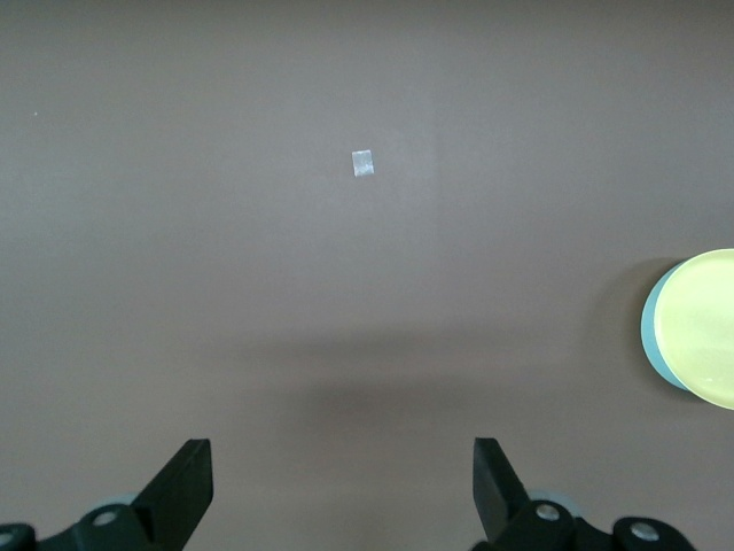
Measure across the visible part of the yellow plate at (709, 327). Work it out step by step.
Real size ≈ 17.1 cm
Edge pixels: (694, 257), (694, 393)
Apparent size = 393 − 257 = 136 px
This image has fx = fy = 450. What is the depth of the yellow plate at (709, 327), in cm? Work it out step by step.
Depth = focal length × real size ÷ apparent size = 450 × 17.1 ÷ 136 = 56.6 cm
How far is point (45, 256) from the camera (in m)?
0.57
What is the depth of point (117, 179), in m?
0.56
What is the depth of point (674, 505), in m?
0.59
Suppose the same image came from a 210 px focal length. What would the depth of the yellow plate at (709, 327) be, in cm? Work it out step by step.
Depth = focal length × real size ÷ apparent size = 210 × 17.1 ÷ 136 = 26.4 cm
